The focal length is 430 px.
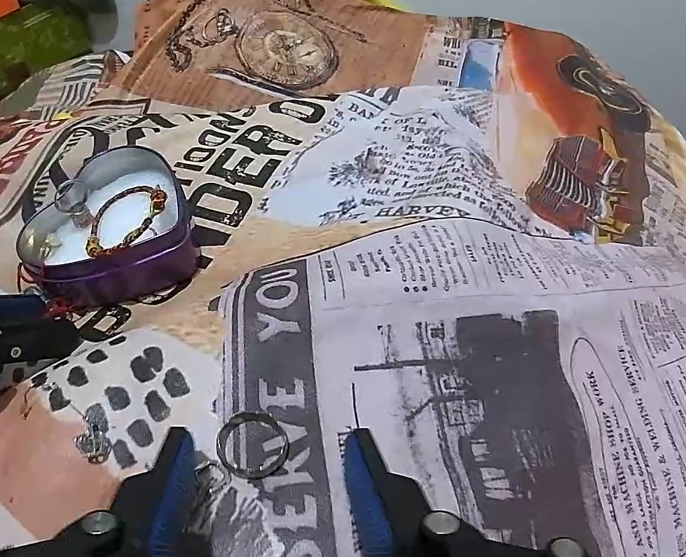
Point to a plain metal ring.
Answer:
[252, 445]

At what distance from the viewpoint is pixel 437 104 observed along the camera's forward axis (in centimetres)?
34.0

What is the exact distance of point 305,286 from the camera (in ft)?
0.539

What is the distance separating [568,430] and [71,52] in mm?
1835

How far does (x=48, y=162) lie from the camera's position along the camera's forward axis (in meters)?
0.266

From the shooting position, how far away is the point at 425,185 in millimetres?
245

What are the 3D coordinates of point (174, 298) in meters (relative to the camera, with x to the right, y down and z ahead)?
(-0.079, 0.009, 0.194)

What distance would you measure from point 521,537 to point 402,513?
69 millimetres

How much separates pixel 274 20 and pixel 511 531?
578 mm

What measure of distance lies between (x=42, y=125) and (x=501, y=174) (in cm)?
37.4

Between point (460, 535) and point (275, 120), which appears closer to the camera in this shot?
point (460, 535)

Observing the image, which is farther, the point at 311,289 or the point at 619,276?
the point at 619,276

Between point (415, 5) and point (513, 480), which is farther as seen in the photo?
point (415, 5)

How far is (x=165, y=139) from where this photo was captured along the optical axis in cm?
27.9

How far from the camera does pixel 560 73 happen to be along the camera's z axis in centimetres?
49.7

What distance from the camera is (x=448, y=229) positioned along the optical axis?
197 millimetres

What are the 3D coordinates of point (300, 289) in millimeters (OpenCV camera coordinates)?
(-16, 4, 163)

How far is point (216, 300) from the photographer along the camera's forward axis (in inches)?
6.35
